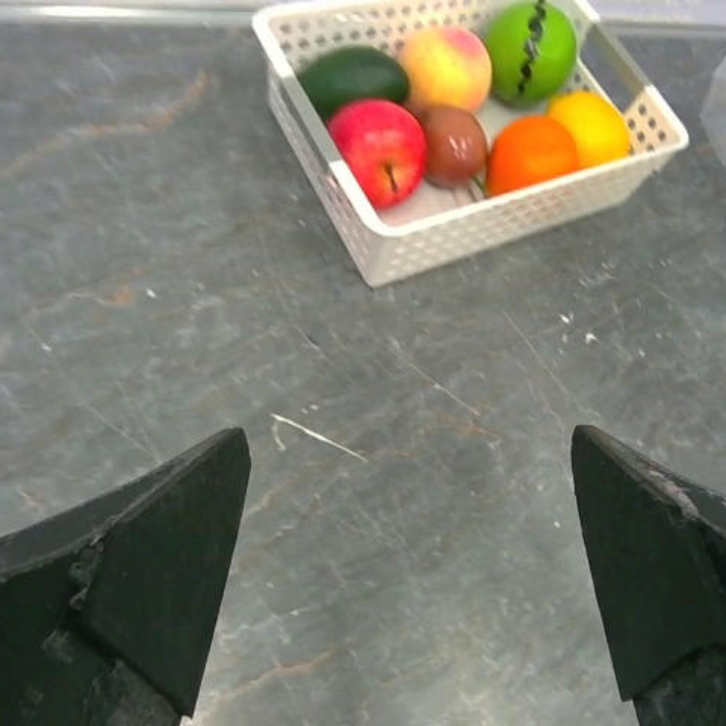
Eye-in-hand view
In this gripper-camera view, which is farther from the fingertips: the basket near (439,227) or the brown fruit near (452,129)? brown fruit
what move in the camera's directions, left/right, up/down and forward/back, gets the basket near (439,227) to where the red apple near (378,135) is? [centimetres] Use signs: + is right and up and forward. (-4.2, 6.9, 1.8)
